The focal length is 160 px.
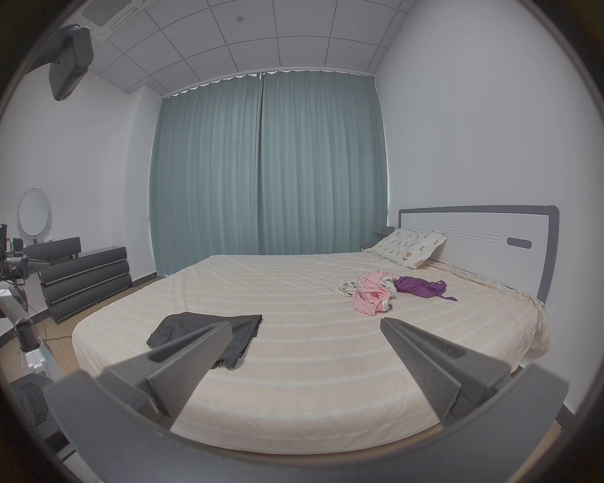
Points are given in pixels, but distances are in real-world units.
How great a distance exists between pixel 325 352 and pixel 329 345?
1.23 inches

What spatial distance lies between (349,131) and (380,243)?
1.427 metres

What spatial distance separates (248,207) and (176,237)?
3.761 feet

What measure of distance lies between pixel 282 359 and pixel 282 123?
7.392ft

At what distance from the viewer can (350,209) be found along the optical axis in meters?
1.917

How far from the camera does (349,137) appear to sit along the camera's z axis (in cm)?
176.9

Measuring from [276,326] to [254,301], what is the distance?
8.16 inches

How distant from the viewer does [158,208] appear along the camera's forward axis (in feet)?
5.998

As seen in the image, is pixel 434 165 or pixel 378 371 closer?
pixel 378 371

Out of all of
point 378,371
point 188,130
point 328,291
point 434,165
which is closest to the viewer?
point 378,371

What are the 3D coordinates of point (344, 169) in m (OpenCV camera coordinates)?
(0.519, -0.875, 1.832)

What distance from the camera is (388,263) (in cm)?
117.6

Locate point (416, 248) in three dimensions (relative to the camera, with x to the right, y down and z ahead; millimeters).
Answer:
(850, 47, 1061)

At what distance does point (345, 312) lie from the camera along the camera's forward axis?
0.586m

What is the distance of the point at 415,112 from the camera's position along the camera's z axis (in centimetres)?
111.3

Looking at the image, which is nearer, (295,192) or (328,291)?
(328,291)

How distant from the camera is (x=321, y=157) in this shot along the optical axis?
1.810 metres

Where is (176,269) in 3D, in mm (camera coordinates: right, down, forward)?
(-1790, 393, 1975)

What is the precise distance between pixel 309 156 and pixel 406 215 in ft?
4.170

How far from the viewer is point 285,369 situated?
33.3cm

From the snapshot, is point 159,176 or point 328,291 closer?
point 328,291

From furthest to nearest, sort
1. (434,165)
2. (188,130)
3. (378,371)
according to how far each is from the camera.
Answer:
(188,130)
(434,165)
(378,371)

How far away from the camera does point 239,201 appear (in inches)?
73.84
